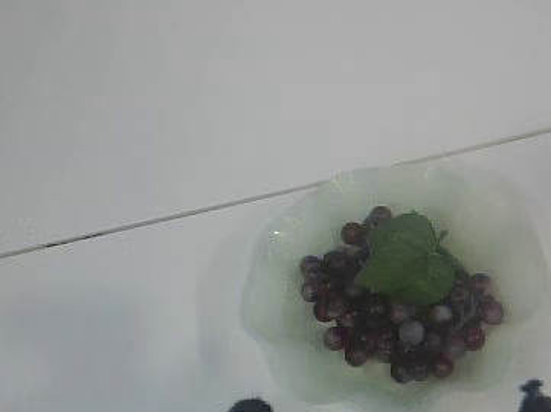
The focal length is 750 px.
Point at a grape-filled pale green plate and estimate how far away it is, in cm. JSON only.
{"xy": [492, 240], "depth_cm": 59.6}
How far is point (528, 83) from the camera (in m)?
0.713
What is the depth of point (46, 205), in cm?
70.6
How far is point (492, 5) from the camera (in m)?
0.766
